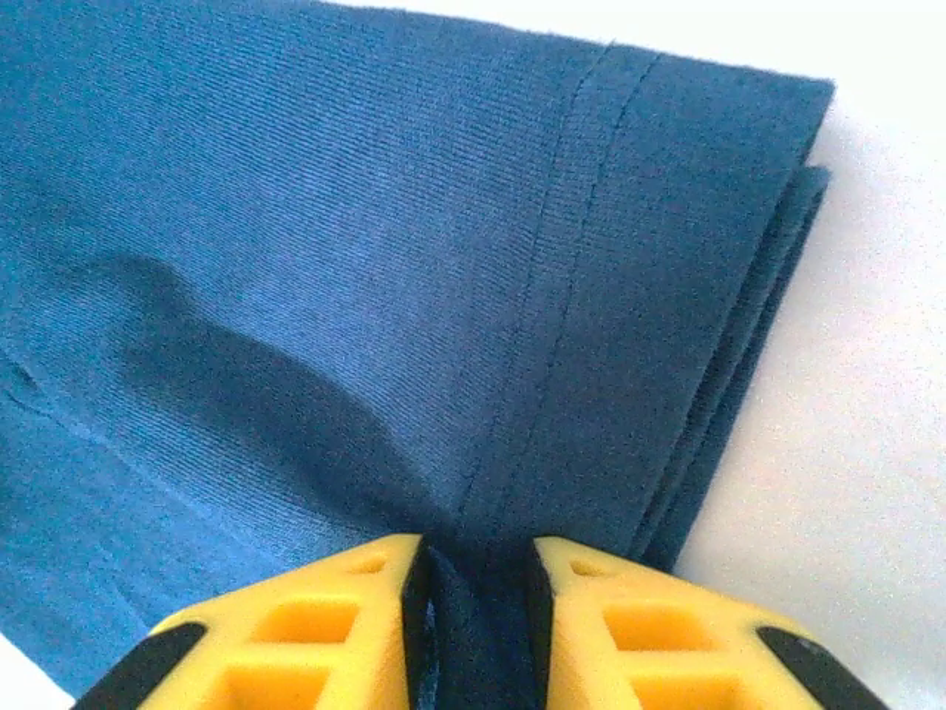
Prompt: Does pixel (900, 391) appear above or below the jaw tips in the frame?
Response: above

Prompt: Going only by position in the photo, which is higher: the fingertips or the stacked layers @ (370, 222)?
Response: the stacked layers @ (370, 222)

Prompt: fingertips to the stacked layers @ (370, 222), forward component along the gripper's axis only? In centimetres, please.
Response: roughly 2.7cm

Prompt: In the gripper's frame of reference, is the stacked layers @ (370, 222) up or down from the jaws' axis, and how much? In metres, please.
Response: up by 0.049m

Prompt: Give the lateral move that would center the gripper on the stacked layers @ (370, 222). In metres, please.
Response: left by 0.018m

